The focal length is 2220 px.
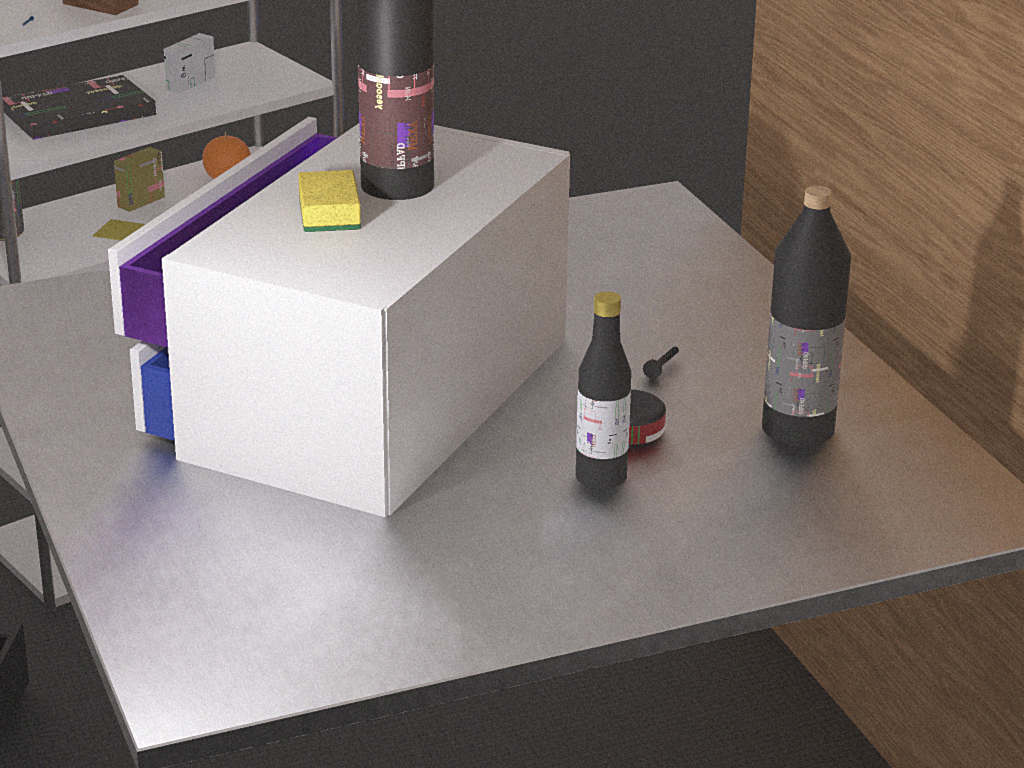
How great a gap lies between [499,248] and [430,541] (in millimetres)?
377

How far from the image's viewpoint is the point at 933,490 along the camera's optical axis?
256.2cm

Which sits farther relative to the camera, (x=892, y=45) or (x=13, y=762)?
(x=13, y=762)

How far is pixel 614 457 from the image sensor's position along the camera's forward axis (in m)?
2.540

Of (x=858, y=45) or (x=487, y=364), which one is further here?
(x=858, y=45)

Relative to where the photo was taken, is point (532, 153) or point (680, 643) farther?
point (532, 153)

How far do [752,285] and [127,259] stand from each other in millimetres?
902

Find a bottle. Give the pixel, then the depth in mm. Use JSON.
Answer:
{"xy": [603, 400], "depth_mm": 2501}

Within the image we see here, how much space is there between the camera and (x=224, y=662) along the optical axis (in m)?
2.254

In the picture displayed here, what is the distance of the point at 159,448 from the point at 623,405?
0.556 m

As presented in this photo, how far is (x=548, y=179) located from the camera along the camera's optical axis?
2705 mm

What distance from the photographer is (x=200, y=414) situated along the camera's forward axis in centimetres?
255.4

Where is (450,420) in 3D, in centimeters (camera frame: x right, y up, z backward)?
(-7.2, -4.3, -259.6)

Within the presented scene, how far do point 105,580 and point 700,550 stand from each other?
64.6 cm

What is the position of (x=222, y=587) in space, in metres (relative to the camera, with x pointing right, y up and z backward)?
(-0.309, -0.217, -2.372)

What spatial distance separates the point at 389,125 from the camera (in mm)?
2578

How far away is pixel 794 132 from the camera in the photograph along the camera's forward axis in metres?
3.211

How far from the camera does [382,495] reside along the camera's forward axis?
248.6 centimetres
